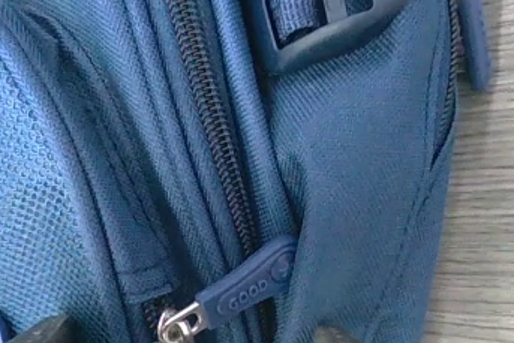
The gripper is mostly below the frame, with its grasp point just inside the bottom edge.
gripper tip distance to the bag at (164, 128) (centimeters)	5.2
